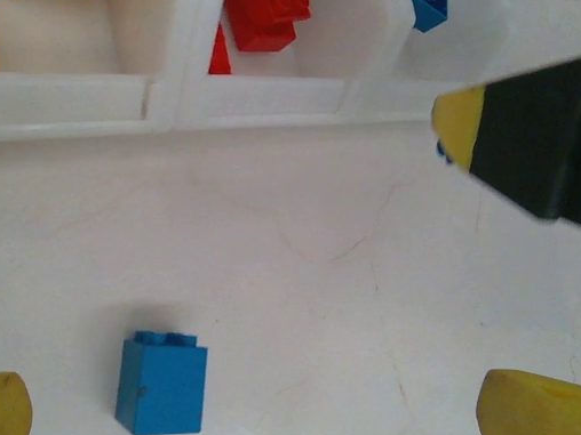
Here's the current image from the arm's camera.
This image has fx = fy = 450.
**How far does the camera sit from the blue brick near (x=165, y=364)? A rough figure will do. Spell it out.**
Eight inches.

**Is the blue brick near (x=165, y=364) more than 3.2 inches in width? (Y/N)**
N.

